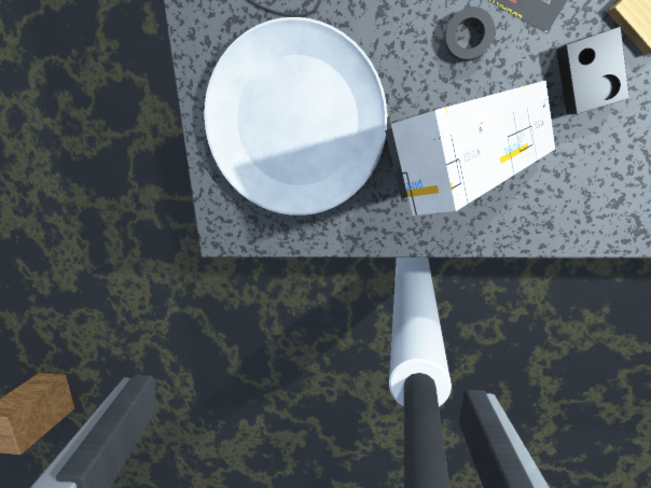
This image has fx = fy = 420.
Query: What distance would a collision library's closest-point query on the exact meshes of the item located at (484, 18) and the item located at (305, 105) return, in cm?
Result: 8.4 cm
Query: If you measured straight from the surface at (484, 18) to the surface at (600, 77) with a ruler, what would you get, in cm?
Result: 14.1 cm
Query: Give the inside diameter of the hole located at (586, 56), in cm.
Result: 1.7 cm
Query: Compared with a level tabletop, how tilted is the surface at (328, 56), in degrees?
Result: 22°
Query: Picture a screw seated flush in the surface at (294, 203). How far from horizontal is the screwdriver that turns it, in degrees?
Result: 62°
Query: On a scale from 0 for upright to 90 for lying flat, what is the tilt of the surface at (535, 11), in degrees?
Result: 90°
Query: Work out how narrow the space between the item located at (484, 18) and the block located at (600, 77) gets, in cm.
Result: 7.4 cm
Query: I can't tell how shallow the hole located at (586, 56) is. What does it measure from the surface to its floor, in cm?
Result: 2.5 cm
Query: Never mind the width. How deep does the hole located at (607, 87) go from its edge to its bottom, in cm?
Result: 1.0 cm
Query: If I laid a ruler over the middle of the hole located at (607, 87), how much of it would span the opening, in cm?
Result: 2.6 cm
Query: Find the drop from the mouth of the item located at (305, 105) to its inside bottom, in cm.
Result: 1.8 cm
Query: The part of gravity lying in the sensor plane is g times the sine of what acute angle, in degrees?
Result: 19°
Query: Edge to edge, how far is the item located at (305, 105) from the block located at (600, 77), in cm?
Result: 19.9 cm
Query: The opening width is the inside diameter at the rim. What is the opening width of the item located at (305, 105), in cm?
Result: 23.2 cm
